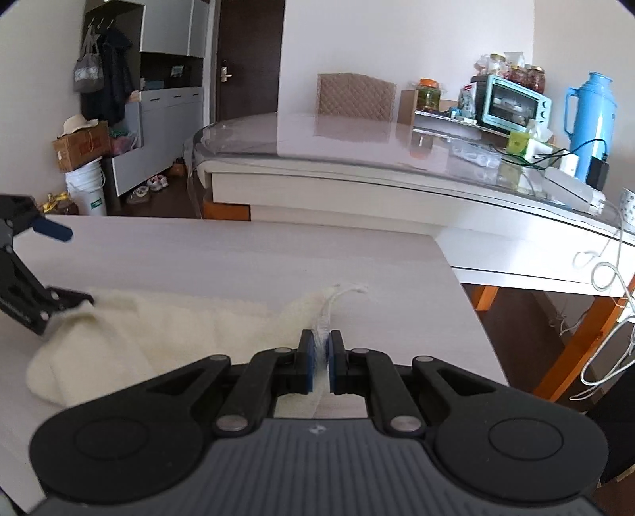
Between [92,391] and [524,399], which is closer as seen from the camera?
[524,399]

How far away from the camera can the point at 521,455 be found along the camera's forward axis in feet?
0.127

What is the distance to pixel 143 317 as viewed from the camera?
200 mm

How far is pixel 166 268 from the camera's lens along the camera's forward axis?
28.1 cm

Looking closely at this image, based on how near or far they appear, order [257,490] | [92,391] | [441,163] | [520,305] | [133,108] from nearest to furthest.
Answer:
[257,490]
[92,391]
[441,163]
[520,305]
[133,108]

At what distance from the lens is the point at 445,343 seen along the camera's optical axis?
0.713 ft

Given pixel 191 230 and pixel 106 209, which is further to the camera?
pixel 106 209

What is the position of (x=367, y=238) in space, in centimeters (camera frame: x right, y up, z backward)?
(6.0, 3.7, -36.0)

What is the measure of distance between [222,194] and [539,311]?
1.576 metres

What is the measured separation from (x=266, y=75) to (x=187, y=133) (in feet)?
3.556

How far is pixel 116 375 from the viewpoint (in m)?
0.143

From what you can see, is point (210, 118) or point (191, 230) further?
point (210, 118)

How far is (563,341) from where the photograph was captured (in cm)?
101.0

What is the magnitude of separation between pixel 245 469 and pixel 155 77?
3279 mm

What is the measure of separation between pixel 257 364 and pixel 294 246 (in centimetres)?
25.5

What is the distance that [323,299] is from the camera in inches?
7.17

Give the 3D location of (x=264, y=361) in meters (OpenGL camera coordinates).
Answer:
(-0.017, -0.029, -0.089)

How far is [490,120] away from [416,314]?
154.5 cm

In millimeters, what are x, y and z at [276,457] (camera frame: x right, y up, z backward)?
(-8, -35, -46)

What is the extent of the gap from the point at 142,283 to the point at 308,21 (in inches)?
70.83

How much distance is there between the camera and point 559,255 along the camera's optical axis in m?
0.365

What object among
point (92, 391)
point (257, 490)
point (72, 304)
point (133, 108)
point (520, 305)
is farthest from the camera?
point (133, 108)

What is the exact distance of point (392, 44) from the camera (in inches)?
51.73
